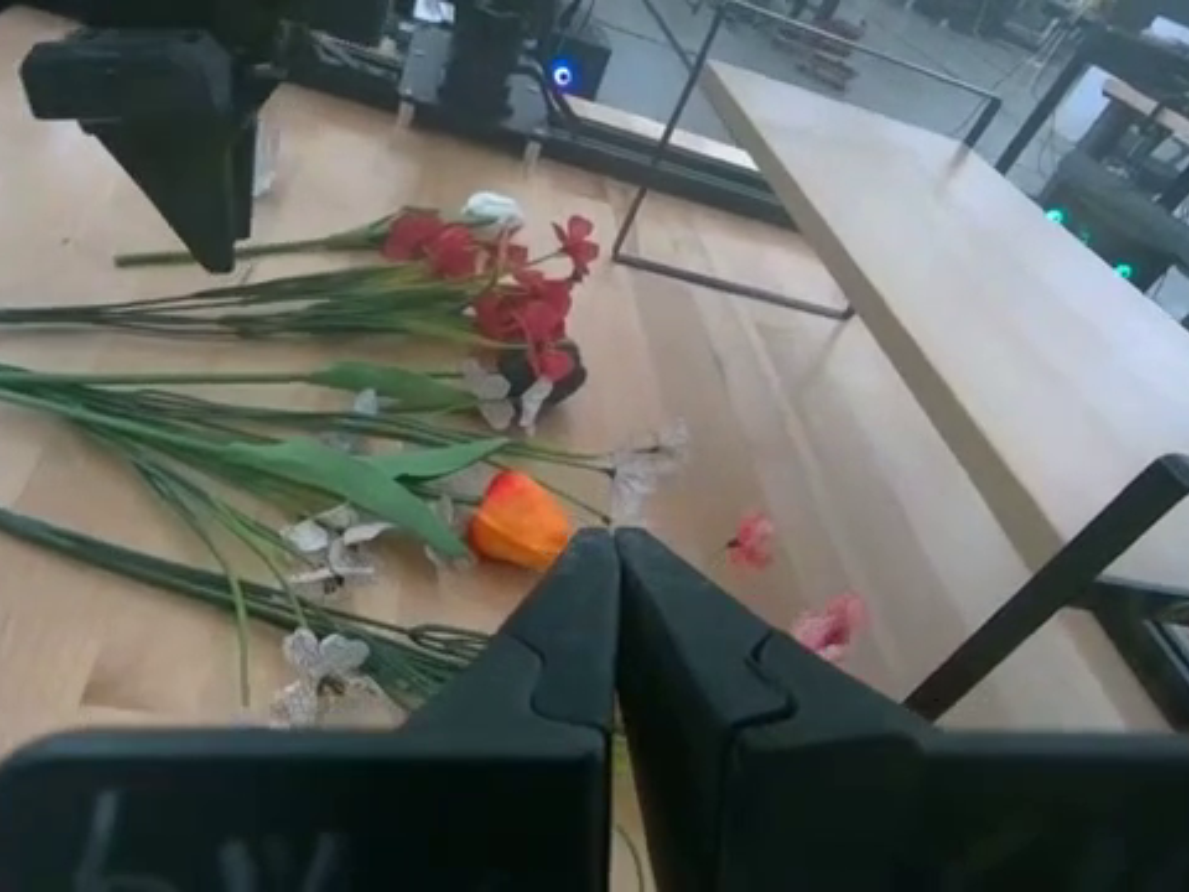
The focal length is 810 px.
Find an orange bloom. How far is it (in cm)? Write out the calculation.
Position in the image: (518, 529)
Opposite edges: (504, 561), (541, 486)
Size in the image = sqrt((541 - 504)^2 + (561 - 486)^2) = 84 px
Real size ≈ 3.5 cm
Distance from the camera = focal length * real size / size in the image = 810 * 3.5 / 84 = 33.8 cm
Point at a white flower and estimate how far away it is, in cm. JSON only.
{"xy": [481, 214], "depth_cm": 51.5}
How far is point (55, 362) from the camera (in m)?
0.341
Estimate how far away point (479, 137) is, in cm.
66.5
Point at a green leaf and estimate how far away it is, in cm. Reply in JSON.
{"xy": [298, 459], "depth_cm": 31.9}
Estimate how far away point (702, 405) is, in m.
0.476
